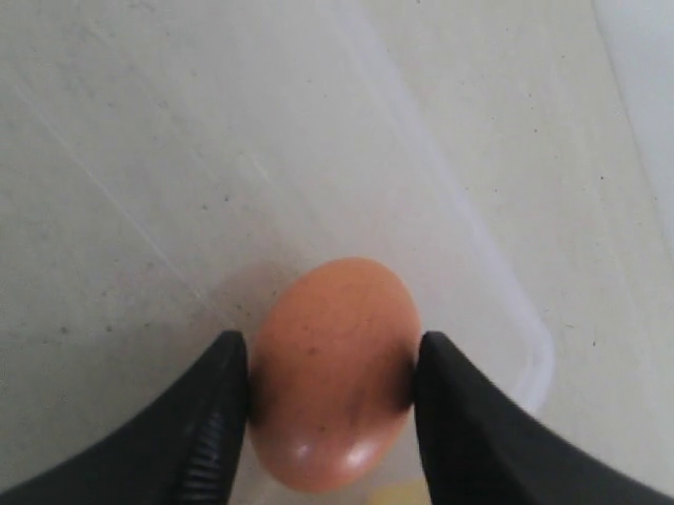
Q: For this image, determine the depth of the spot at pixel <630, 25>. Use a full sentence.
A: The z-distance from the camera to the spot at pixel <630, 25> is 12 in.
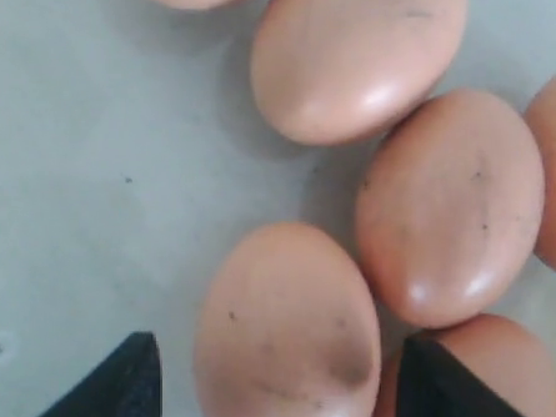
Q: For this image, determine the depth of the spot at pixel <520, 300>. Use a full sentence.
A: The z-distance from the camera to the spot at pixel <520, 300> is 7 in.
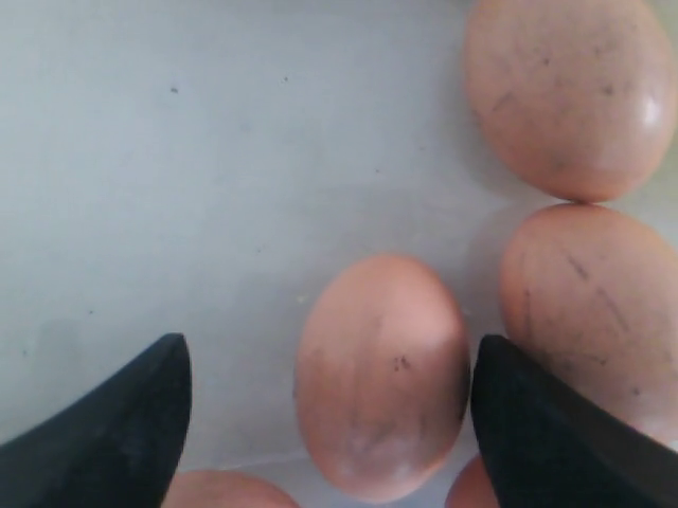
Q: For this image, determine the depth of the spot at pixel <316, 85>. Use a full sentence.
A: The z-distance from the camera to the spot at pixel <316, 85> is 6 in.
